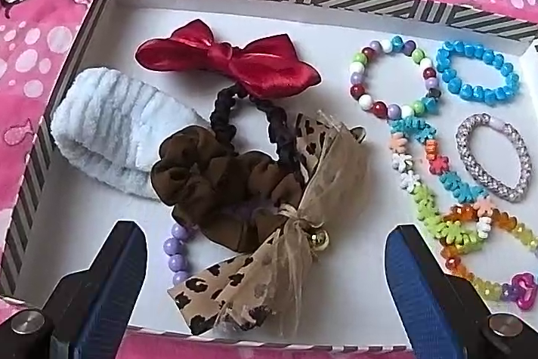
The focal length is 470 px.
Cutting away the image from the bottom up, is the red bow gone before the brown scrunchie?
no
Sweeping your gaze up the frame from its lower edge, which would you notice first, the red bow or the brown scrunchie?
the brown scrunchie
